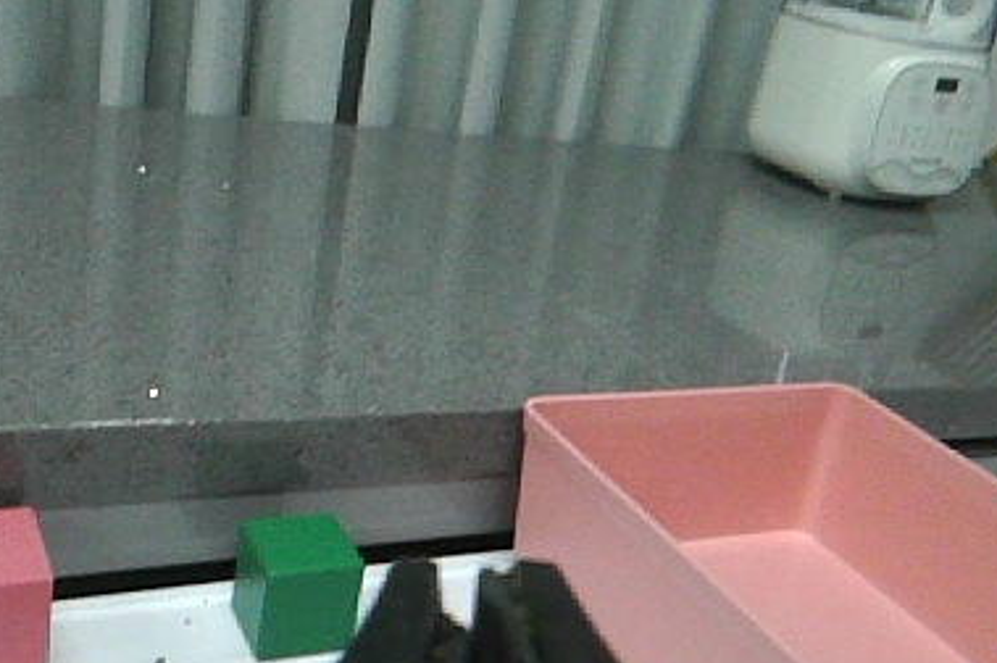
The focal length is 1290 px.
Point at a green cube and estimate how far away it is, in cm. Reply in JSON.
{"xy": [295, 564], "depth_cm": 60.5}
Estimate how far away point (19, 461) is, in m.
0.591
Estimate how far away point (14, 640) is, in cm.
54.4
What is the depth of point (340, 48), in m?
1.227
